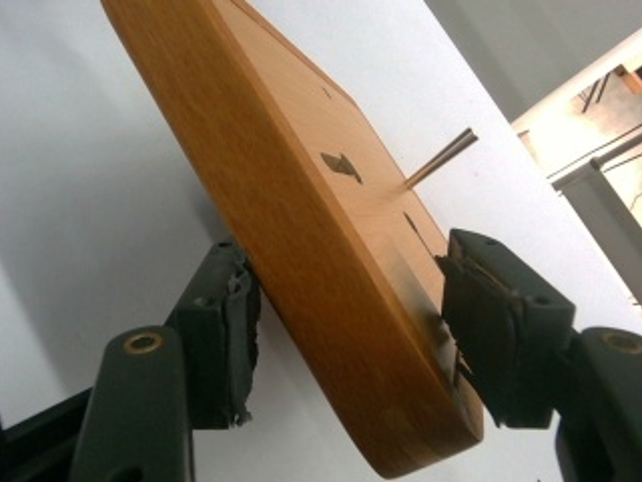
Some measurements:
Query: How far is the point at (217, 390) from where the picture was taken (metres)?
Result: 0.071 m
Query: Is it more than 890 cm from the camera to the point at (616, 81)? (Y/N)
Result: N
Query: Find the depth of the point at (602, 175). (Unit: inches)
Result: 61.8 in
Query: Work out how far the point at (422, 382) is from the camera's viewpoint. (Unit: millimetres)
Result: 75 mm
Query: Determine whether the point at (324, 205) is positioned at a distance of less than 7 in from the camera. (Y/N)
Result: Y
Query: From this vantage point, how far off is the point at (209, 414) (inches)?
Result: 2.8 in
